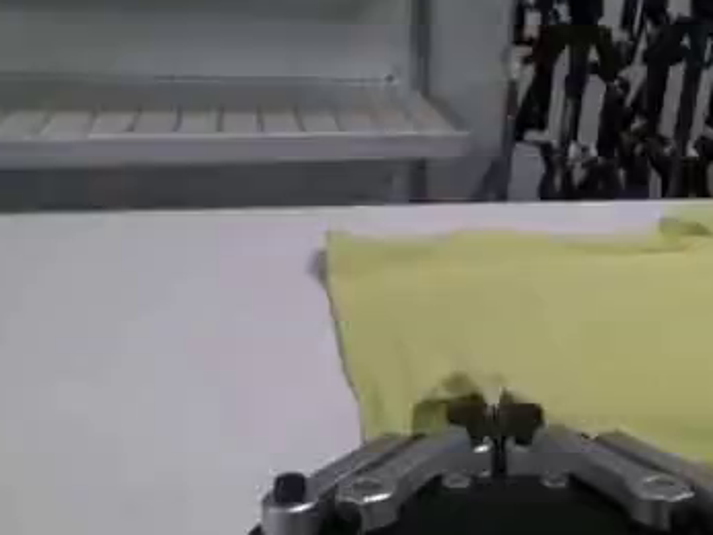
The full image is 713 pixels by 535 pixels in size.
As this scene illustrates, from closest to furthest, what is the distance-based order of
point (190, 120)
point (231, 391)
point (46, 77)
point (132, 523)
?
point (132, 523) < point (231, 391) < point (190, 120) < point (46, 77)

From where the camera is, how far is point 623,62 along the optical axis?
1.037 m

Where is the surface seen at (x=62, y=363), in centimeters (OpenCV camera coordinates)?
(-13.6, 4.5, 34.3)

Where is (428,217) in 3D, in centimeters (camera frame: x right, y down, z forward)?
(5.7, -3.9, 52.5)

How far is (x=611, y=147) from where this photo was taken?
1086mm

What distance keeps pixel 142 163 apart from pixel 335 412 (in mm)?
727

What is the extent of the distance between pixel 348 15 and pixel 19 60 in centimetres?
56.6

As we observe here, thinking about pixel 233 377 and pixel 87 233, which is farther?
pixel 87 233

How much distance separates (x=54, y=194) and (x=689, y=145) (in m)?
1.244

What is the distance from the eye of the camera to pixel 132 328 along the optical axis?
372mm

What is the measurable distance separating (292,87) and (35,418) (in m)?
1.010

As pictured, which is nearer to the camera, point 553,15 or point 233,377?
point 233,377

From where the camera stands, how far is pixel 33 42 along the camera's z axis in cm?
121.6

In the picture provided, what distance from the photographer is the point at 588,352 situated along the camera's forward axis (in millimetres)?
347

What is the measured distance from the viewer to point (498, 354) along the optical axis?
1.134 ft

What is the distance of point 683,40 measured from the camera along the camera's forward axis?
1.211m

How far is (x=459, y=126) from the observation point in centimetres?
109.1

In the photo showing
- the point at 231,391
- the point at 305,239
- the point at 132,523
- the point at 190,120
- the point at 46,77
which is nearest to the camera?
the point at 132,523

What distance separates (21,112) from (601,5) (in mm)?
907

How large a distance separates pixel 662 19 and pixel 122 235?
1024 millimetres

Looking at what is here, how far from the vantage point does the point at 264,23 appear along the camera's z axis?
125.7cm

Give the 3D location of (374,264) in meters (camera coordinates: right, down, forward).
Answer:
(0.014, -0.002, 0.441)

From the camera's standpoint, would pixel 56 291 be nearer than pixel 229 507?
No
